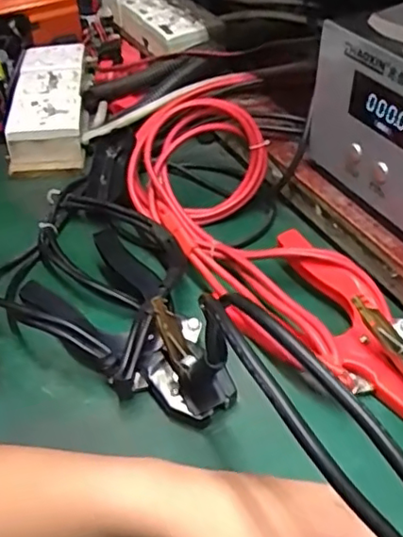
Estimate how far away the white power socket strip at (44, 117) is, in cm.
79.8
